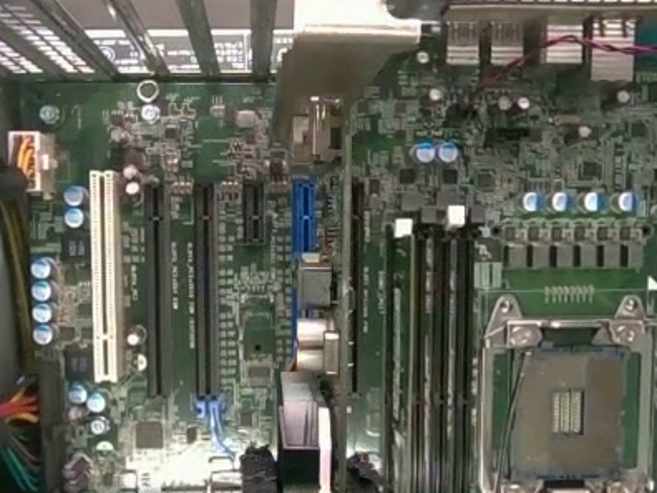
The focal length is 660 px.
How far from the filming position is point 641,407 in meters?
0.29

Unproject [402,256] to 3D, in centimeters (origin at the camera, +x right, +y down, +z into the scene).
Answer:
(3.1, 0.4, 27.9)

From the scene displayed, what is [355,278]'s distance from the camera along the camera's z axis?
0.912ft

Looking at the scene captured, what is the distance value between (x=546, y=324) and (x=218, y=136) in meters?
0.16

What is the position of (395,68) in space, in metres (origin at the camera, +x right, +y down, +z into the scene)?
(0.028, -0.074, 0.279)

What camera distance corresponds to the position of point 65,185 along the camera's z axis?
0.27 metres

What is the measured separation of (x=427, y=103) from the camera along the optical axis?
0.28 m

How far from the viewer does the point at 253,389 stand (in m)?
0.28

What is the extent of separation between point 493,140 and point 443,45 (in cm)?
4.5

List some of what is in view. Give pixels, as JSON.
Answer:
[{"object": "gpu", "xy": [306, 437]}]

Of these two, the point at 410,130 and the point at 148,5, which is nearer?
the point at 148,5

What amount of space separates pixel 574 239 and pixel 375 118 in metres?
0.10

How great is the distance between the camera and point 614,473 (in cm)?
29.1

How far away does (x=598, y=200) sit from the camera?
282mm

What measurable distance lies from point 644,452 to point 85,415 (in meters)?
0.24

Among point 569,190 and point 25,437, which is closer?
point 25,437

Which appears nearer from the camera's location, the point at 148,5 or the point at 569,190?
the point at 148,5

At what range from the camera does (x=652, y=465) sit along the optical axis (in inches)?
11.65
